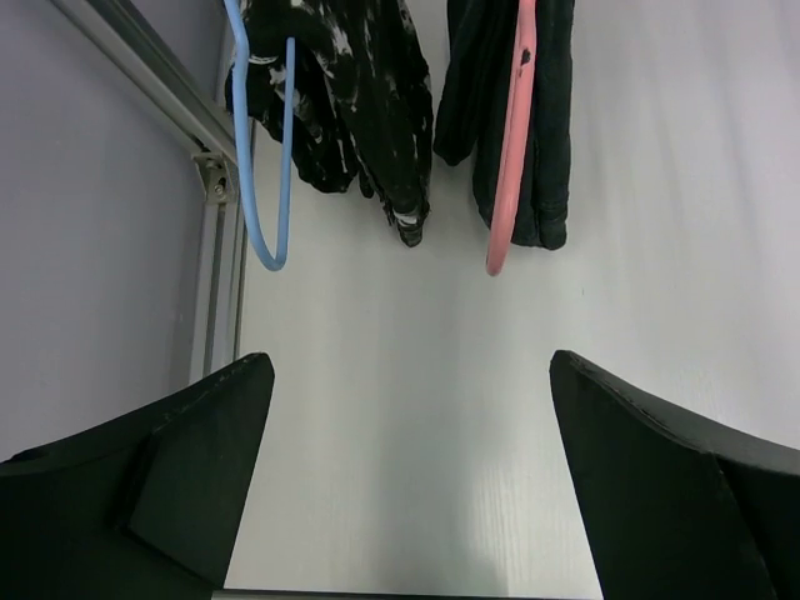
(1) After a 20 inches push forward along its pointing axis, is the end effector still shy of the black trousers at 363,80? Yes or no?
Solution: no
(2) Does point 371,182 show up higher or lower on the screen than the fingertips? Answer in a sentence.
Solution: Point 371,182 is higher in the photo.
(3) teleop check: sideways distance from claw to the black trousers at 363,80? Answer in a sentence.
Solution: The left/right gap between the gripper fingers and the black trousers at 363,80 measures 29 millimeters to the left.
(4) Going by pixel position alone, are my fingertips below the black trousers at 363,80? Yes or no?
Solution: Yes.
